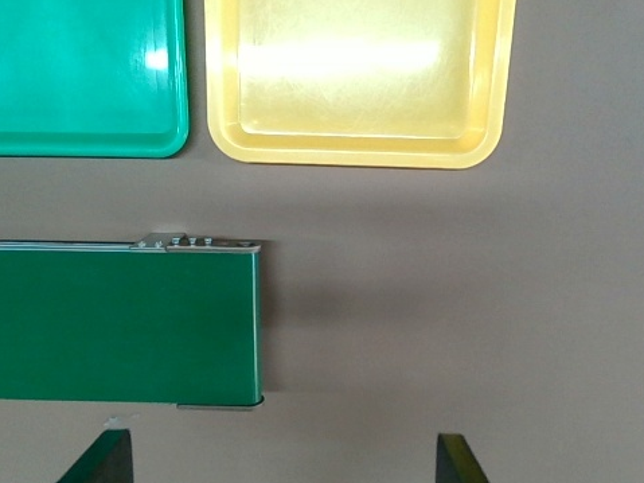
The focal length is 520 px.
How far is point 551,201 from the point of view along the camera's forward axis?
50.8 centimetres

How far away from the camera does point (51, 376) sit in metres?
0.49

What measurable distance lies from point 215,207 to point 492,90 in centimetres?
28.2

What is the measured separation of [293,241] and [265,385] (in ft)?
0.54

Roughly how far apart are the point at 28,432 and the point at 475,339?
0.51 m

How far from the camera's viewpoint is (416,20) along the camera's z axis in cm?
47.5

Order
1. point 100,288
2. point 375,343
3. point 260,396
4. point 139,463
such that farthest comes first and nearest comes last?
point 139,463 > point 375,343 > point 260,396 > point 100,288

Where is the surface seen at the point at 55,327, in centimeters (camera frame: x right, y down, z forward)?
(-24.7, 8.0, 47.8)

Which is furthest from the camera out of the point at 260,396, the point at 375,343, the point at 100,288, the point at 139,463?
the point at 139,463

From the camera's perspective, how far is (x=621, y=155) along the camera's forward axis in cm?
49.6

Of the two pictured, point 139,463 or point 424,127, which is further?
point 139,463

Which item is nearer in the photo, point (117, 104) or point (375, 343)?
point (117, 104)

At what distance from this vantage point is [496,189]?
19.94 inches

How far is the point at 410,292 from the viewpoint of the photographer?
0.53m

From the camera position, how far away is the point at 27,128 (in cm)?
50.6

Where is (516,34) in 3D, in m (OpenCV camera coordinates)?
(0.177, -0.188, 0.475)

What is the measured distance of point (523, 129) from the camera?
49.3 cm

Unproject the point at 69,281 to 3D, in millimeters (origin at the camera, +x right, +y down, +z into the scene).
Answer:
(-228, 37, 467)

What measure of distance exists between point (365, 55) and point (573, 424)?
1.468 feet

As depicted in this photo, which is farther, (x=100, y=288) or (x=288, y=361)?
(x=288, y=361)

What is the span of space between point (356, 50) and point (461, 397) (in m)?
0.37

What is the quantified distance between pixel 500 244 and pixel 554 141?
10.9 centimetres

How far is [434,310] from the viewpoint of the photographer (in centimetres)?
53.6
